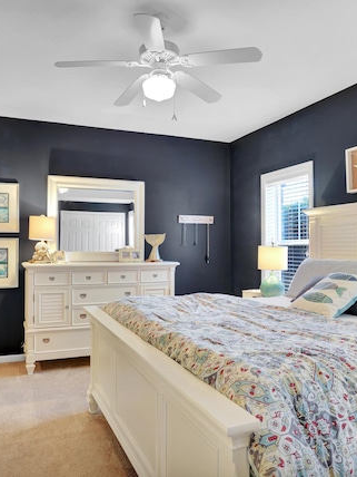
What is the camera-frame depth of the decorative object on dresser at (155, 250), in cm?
466.8
